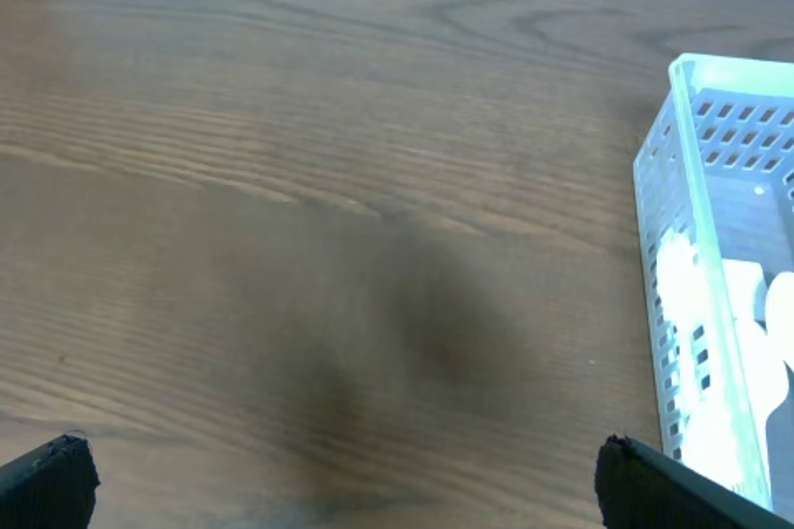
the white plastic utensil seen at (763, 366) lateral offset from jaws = 0.254 m to the right.
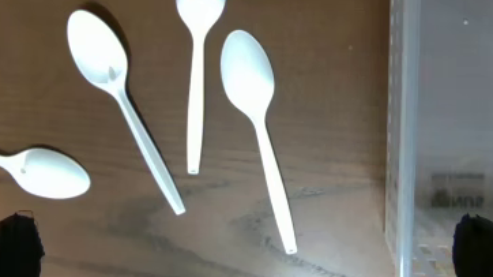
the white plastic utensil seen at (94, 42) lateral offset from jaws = 0.108 m to the left.
